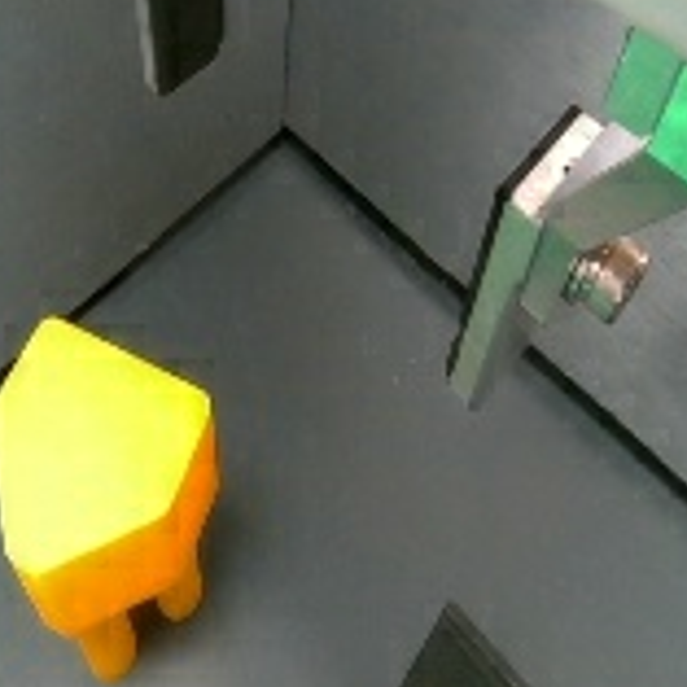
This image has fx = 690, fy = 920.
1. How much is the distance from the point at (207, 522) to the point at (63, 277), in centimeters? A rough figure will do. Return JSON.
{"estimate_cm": 12}
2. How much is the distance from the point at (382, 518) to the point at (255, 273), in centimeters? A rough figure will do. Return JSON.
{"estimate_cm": 12}
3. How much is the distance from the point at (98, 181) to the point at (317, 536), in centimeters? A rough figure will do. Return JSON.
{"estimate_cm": 17}
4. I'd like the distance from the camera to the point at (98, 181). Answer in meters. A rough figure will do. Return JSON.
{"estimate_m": 0.34}
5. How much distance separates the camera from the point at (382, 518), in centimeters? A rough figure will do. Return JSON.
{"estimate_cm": 31}
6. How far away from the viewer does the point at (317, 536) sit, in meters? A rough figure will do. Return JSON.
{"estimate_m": 0.30}
